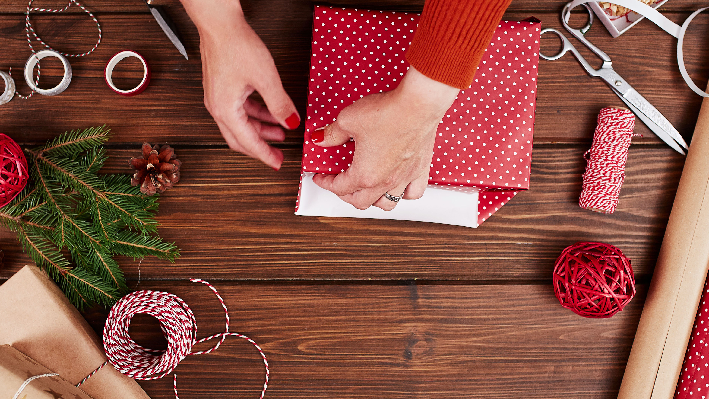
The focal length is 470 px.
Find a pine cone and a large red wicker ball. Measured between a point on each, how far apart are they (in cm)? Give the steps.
Pine cone: at (155, 169), depth ≈ 47.9 cm
Large red wicker ball: at (593, 280), depth ≈ 46.2 cm
Difference across the image ≈ 44.8 cm
Depth difference = 47.9 − 46.2 = 1.7 cm
Total distance = √(difference across the image² + depth difference²) = √(44.8² + 1.7²) = 44.8 cm
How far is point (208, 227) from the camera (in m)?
0.505
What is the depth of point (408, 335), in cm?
51.4
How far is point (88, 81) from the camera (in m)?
0.505
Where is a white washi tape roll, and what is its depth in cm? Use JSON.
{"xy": [32, 67], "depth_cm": 49.9}
